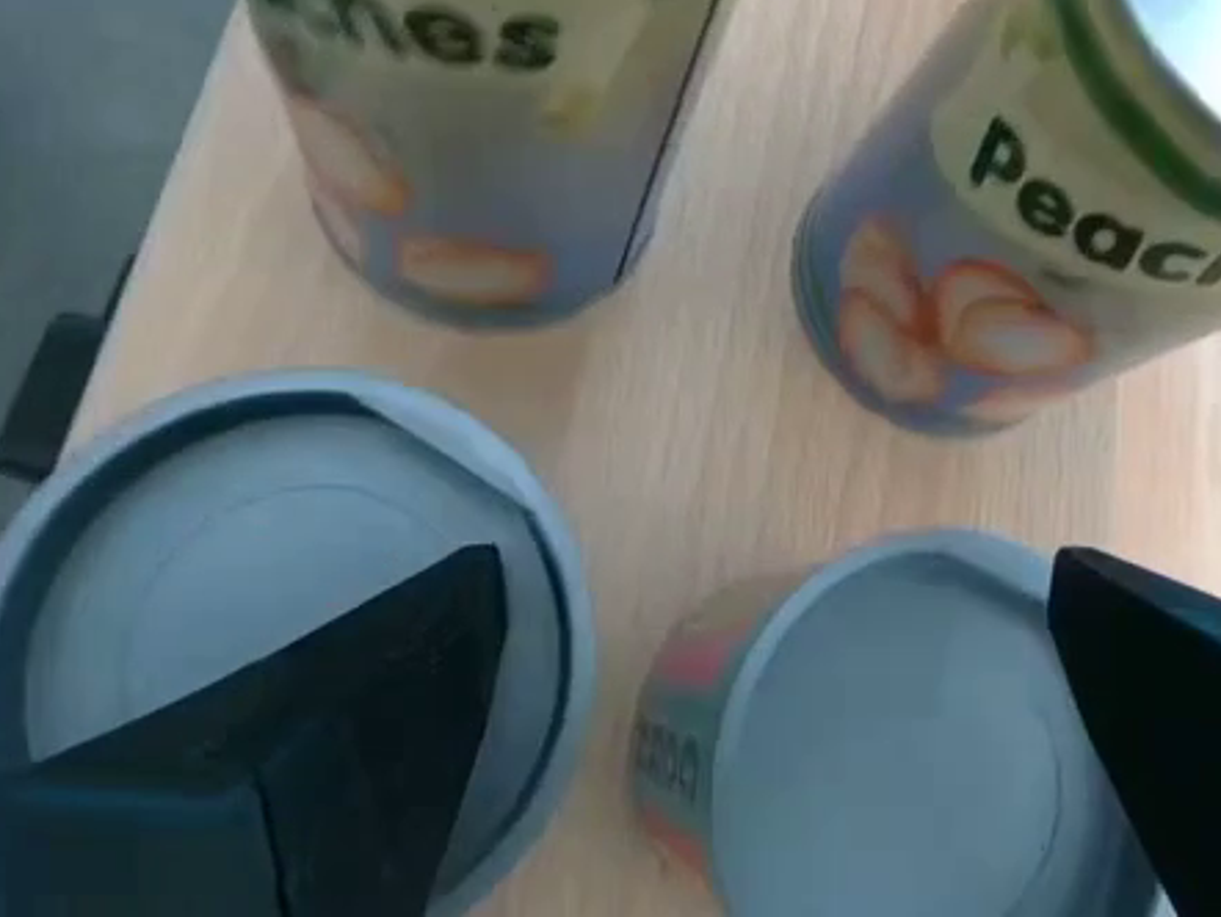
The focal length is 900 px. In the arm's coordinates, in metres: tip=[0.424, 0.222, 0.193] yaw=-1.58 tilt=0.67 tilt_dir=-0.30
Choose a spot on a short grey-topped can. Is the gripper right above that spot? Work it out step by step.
Short grey-topped can: pixel (918, 725)
Where the gripper would land: (789, 579)
Error right in the picture ≈ 0.016 m
Error up in the picture ≈ -0.018 m
Picture right, in the arm's axes = (cos(yaw), sin(yaw)) = (cos(-1.58), sin(-1.58)) = (-0.009, -1.000)
Picture up, in the arm's axes = (-sin(yaw), cos(yaw)) = (1.000, -0.009)
Move = error right × picture right + error up × picture up = 0.016 × (-0.009, -1.000) + (-0.018) × (1.000, -0.009) = (-0.018, -0.016) m
New position = tip + move = (0.424, 0.222) + (-0.018, -0.016) = (0.406, 0.206) m
Length of the move = √((-0.018)² + (-0.016)²) = 0.024 m
Lined up (within 0.02 m)? 0.024 ≥ 0.02, so no
